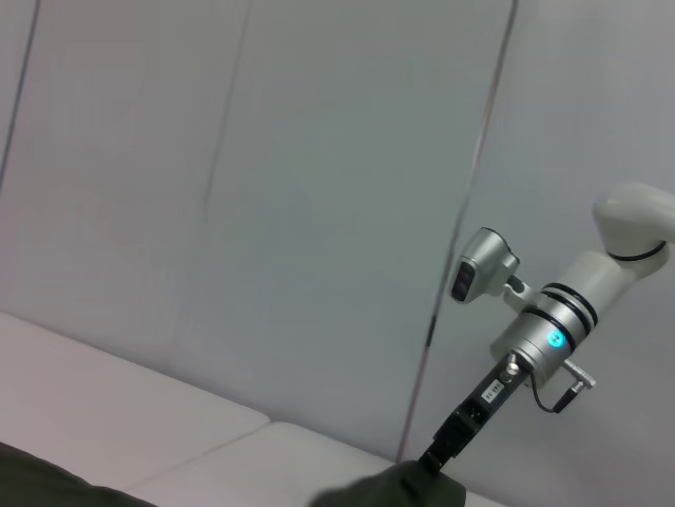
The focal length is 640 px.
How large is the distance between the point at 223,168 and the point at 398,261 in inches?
11.46

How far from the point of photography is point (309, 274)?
0.881m

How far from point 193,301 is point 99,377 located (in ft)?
0.535

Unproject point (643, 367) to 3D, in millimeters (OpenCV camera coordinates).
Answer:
(359, 126, 743)

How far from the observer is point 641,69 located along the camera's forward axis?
0.753m

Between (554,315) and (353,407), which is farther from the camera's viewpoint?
(353,407)

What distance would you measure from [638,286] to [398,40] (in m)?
0.427

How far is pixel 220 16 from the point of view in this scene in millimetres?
935

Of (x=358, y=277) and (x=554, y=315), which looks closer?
(x=554, y=315)

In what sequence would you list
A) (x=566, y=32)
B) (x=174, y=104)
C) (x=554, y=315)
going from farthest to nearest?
(x=174, y=104) → (x=566, y=32) → (x=554, y=315)

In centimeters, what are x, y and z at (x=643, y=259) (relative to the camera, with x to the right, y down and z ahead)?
(27.8, 0.2, 57.6)

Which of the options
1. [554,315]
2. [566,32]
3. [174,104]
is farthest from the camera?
[174,104]

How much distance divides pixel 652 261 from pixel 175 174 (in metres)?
0.649

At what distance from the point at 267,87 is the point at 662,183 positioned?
1.708 ft

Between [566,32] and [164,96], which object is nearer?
[566,32]

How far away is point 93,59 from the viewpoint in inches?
39.55

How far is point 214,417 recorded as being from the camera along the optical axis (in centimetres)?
82.1

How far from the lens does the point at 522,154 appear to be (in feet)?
2.604

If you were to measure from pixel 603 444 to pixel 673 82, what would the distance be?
42.4 centimetres

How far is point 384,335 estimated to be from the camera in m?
0.844

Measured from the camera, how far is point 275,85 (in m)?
0.904

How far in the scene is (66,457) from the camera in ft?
2.012

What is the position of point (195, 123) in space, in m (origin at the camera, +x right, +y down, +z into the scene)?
(-0.197, -0.196, 0.944)
